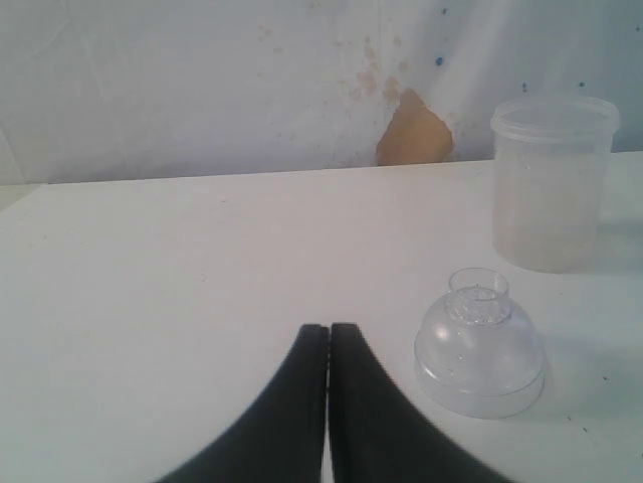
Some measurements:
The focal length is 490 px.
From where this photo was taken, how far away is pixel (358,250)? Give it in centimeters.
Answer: Approximately 52.2 cm
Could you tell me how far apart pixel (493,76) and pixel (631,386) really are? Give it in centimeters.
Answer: Approximately 42.5 cm
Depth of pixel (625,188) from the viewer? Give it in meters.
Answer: Approximately 0.578 m
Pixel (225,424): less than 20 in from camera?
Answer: Yes
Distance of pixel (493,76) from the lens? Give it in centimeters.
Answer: Approximately 64.0 cm
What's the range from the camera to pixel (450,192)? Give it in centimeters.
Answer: Approximately 61.9 cm
